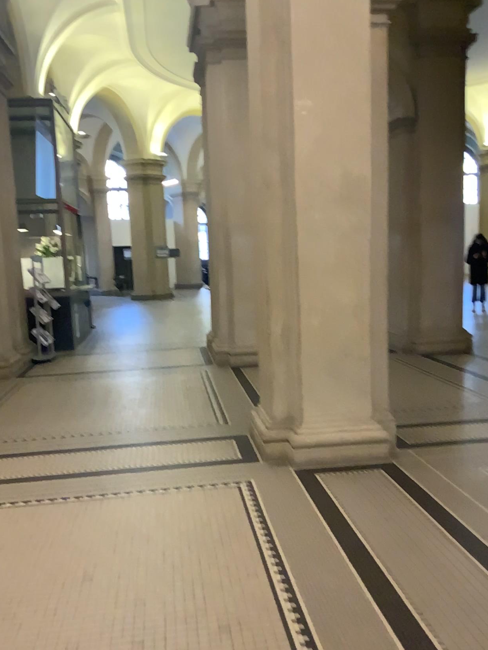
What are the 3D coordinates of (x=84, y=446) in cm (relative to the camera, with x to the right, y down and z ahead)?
(-127, 97, 494)

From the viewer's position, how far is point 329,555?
310 centimetres

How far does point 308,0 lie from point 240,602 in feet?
12.0

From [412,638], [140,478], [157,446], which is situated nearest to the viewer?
[412,638]

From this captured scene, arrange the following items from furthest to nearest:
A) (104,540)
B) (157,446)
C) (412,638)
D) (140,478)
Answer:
(157,446) → (140,478) → (104,540) → (412,638)

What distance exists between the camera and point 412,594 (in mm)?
2746

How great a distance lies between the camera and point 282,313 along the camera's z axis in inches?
179

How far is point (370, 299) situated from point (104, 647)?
114 inches

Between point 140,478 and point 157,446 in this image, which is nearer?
point 140,478

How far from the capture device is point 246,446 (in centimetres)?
487

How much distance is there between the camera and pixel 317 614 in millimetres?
2596

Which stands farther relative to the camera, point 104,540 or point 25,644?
point 104,540

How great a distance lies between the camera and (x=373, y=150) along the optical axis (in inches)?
172

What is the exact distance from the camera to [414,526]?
11.2 feet

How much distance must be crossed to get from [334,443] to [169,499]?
1.26m

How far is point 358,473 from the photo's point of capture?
4.27 m

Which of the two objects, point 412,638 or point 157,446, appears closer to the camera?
point 412,638

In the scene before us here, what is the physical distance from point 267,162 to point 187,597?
2.99m

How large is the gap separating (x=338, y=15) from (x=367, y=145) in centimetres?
85

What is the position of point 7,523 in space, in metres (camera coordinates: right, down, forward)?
(-1.40, 1.17, 3.66)

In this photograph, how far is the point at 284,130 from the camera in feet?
14.1

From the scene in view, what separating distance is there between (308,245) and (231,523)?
1909mm

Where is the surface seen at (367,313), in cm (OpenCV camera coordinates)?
(87, -8, 446)
